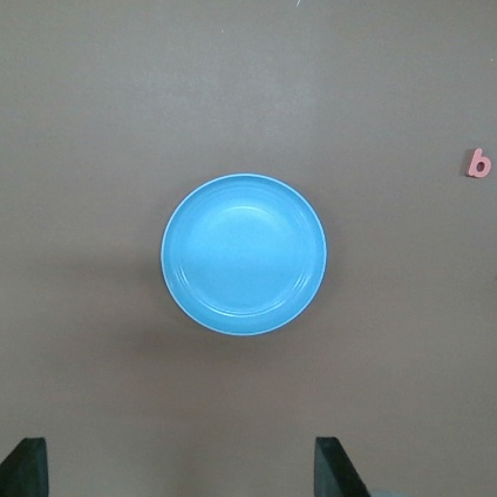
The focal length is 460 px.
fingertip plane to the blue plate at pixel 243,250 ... 0.403 m
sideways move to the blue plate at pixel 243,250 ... Right by 0.049 m
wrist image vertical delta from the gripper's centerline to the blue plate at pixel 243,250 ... Up by 0.059 m
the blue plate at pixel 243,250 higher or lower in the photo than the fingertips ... Higher
